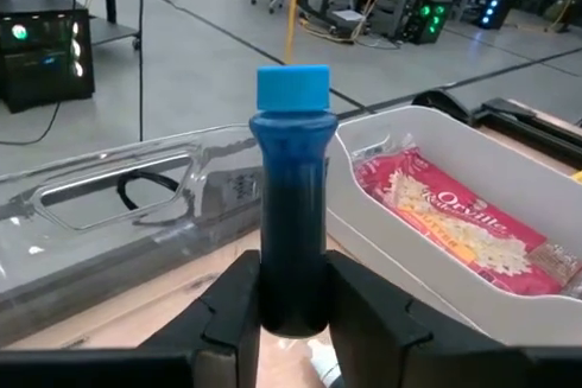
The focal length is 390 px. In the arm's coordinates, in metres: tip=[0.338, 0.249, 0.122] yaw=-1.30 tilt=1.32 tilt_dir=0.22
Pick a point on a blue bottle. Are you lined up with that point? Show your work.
Blue bottle: pixel (289, 204)
Going straight down, the gripper lands at: (289, 263)
Gap right in the image: about -0.006 m
Gap up in the image: about -0.006 m, ignoring height (the point only appears above the landing spot because of the viewpoint)
Image right, in the arm's axes = (cos(yaw), sin(yaw)) = (cos(-1.30), sin(-1.30)) = (0.267, -0.964)
Image up, in the arm's axes = (-sin(yaw), cos(yaw)) = (0.964, 0.267)
Move = gap right * image right + gap up * image up = -0.006 * (0.267, -0.964) + (-0.006) * (0.964, 0.267) = (-0.007, 0.004) m
Goal = tip + move = (0.338, 0.249) + (-0.007, 0.004) = (0.331, 0.253) m
Length of the move = sqrt((-0.007)^2 + 0.004^2) = 0.008 m
Lined up (within 0.02 m)? 0.008 < 0.02, so yes
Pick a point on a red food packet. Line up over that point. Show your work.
Red food packet: pixel (470, 227)
Going straight down, the gripper lands at: (289, 263)
Gap right in the image: about 0.163 m
Gap up in the image: about 0.137 m
Image right, in the arm's axes = (cos(yaw), sin(yaw)) = (cos(-1.30), sin(-1.30)) = (0.267, -0.964)
Image up, in the arm's axes = (-sin(yaw), cos(yaw)) = (0.964, 0.267)
Move = gap right * image right + gap up * image up = 0.163 * (0.267, -0.964) + 0.137 * (0.964, 0.267) = (0.176, -0.121) m
Goal = tip + move = (0.338, 0.249) + (0.176, -0.121) = (0.514, 0.128) m
Length of the move = sqrt(0.176^2 + (-0.121)^2) = 0.214 m
Lined up already (within 0.02 m)? 0.214 >= 0.02, so no
